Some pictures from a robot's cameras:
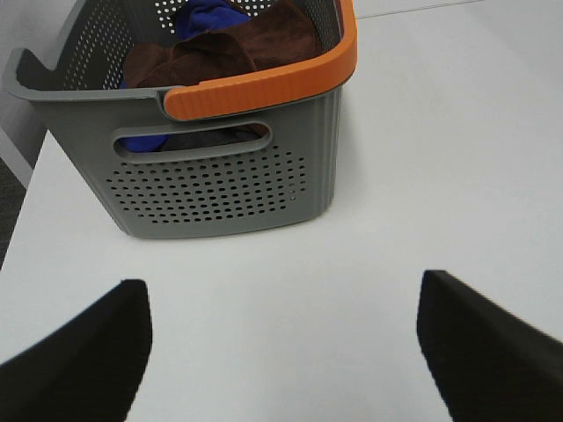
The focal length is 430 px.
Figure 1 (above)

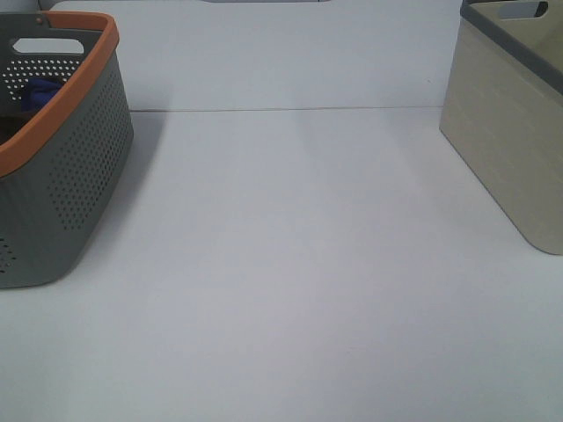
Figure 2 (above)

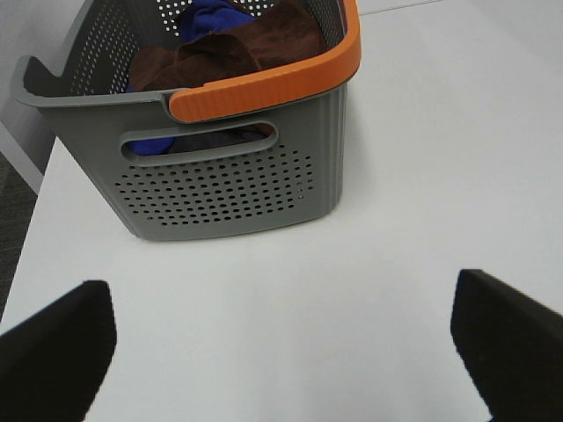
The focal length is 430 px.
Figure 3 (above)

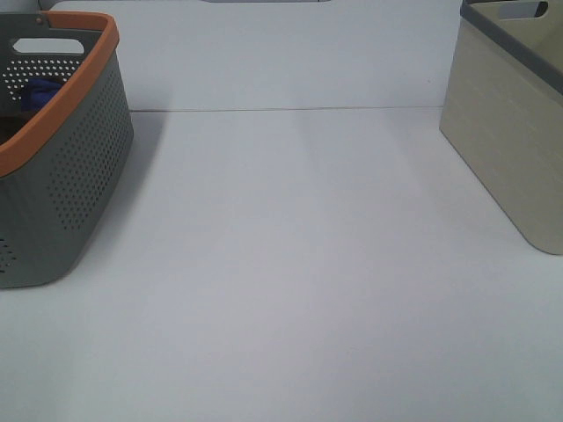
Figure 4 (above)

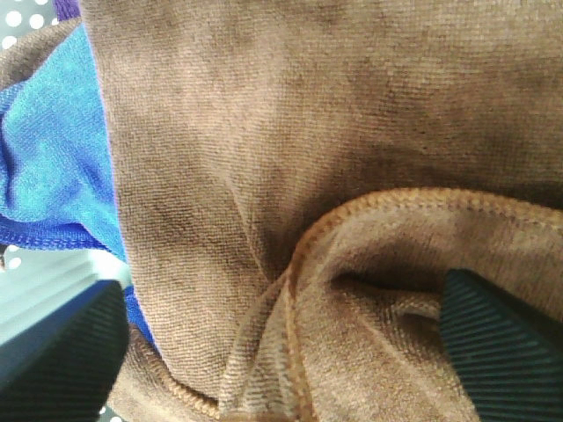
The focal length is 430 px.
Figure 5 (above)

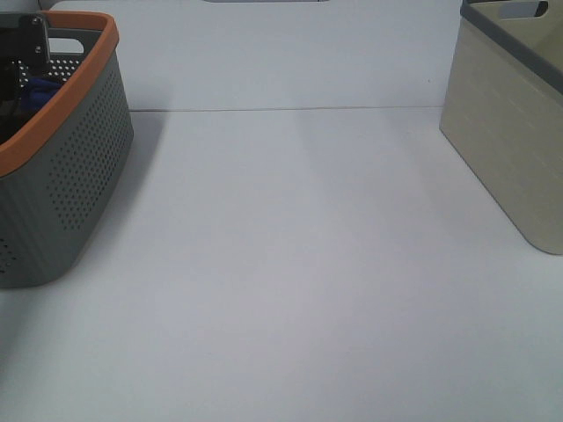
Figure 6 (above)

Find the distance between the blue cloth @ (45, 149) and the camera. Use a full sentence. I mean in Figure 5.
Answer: The photo places the blue cloth @ (45, 149) at a depth of 17.7 cm.
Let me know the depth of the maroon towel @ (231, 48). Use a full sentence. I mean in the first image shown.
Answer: Relative to the camera, the maroon towel @ (231, 48) sits at a depth of 49.8 cm.
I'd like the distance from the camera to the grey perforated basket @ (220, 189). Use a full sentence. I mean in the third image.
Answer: The distance between the lens and the grey perforated basket @ (220, 189) is 37.7 cm.
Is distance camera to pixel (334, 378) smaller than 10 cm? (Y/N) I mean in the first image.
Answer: N
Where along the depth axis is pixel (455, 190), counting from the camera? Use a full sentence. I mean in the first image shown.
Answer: Pixel (455, 190) is at a depth of 45.6 cm.
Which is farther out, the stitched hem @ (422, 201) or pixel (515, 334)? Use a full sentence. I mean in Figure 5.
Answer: Of the stitched hem @ (422, 201) and pixel (515, 334), the one sitting further away is the stitched hem @ (422, 201).
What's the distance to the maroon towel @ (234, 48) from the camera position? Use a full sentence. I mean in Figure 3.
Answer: The scene depth at the maroon towel @ (234, 48) is 49.8 cm.
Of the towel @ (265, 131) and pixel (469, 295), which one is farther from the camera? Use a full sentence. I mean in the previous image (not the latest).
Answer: Of pixel (469, 295) and the towel @ (265, 131), the more remote from the camera is the towel @ (265, 131).
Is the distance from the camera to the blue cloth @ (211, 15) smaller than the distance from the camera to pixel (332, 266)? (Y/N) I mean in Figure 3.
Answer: N
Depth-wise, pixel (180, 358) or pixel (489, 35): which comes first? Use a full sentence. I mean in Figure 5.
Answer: Out of pixel (180, 358) and pixel (489, 35), closest to the camera is pixel (489, 35).
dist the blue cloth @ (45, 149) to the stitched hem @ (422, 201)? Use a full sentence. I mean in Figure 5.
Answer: The distance from the blue cloth @ (45, 149) to the stitched hem @ (422, 201) is 14.7 cm.
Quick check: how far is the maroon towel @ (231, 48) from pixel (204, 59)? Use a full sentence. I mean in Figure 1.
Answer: Measured point to point, the maroon towel @ (231, 48) and pixel (204, 59) are 3.2 cm apart.
